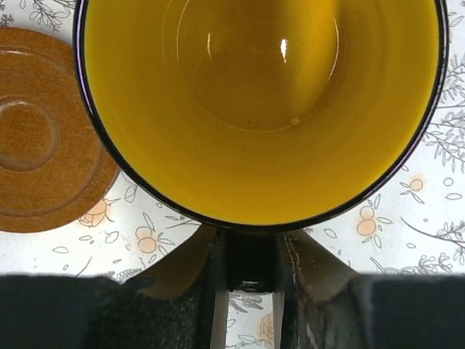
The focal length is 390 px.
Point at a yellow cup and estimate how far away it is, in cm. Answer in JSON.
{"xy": [262, 52], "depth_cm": 16.5}
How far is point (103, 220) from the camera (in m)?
0.232
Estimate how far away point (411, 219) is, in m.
0.258
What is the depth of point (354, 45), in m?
0.138
